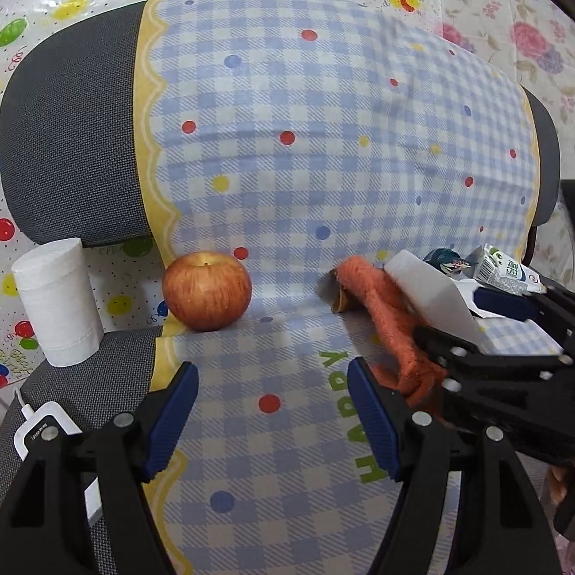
Does moving the apple near (207, 288) a short way to the right in the image take it farther from the toilet paper roll near (52, 282)? Answer: Yes
If air were blown at the toilet paper roll near (52, 282) from the outside inward toward the photo's middle, which way would the toilet paper roll near (52, 282) be pushed, right or left? Answer: Right
